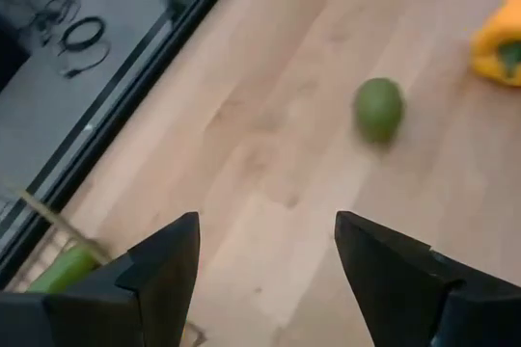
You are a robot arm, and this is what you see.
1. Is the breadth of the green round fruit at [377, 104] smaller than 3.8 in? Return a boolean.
True
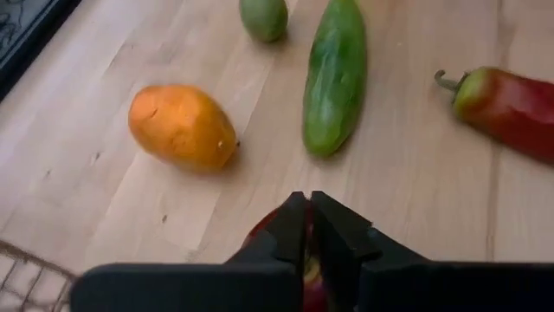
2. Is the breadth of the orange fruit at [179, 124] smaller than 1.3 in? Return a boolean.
False
